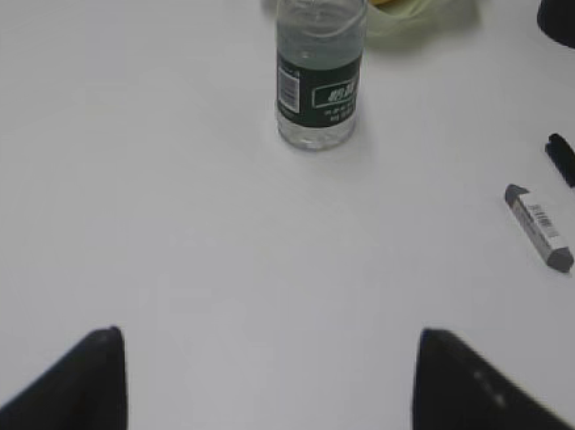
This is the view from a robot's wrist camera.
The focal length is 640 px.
The lateral shift required before the jaws line up with the rectangular eraser near x=534, y=222 is 173mm to the right.
The lateral shift required before the jaws line up with the bottle near x=322, y=9 is 37mm to the right.
Counting only the direction the gripper points, the bottle near x=322, y=9 is ahead of the jaw tips by 310mm.
To line up on the bottle near x=322, y=9, the camera view shows the gripper should go up.
